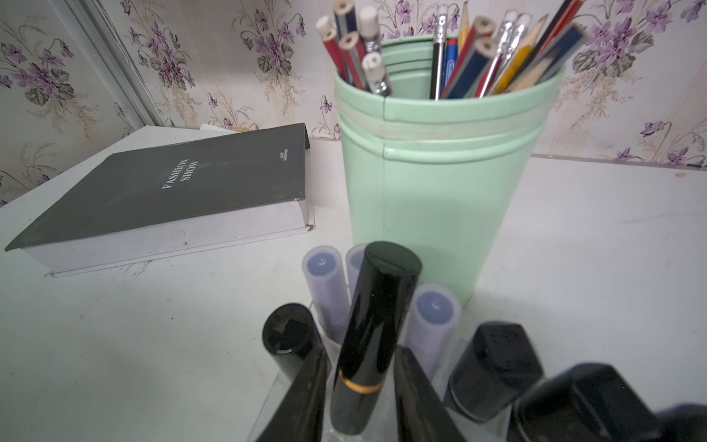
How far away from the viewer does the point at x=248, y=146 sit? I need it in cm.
The camera is 31.4 centimeters from the point at x=248, y=146.
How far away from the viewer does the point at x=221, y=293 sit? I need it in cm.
The camera is 21.8 centimeters from the point at x=221, y=293.
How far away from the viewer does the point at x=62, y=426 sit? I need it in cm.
The camera is 15.9 centimeters from the point at x=62, y=426.
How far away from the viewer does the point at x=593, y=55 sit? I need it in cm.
The camera is 29.1 centimeters from the point at x=593, y=55.
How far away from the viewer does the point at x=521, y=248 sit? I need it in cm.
The camera is 22.9 centimeters from the point at x=521, y=248.
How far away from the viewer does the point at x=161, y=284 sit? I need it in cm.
The camera is 22.9 centimeters from the point at x=161, y=284.
